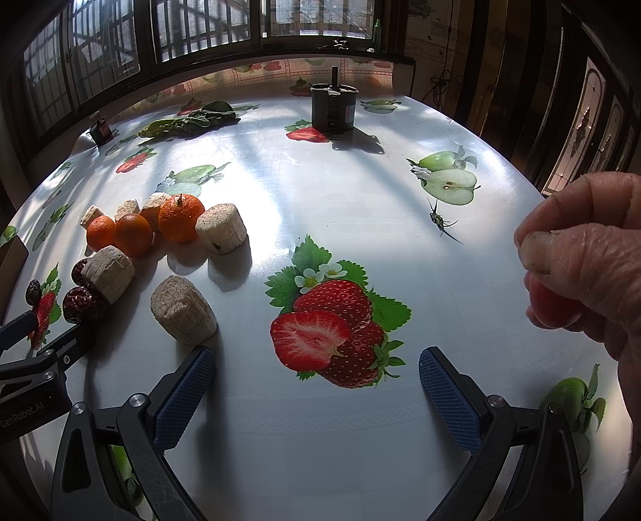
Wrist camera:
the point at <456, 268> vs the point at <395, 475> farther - The point at <456, 268>
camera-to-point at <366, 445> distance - 0.087 metres
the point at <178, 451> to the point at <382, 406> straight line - 0.100 metres
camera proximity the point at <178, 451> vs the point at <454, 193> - The point at <178, 451>
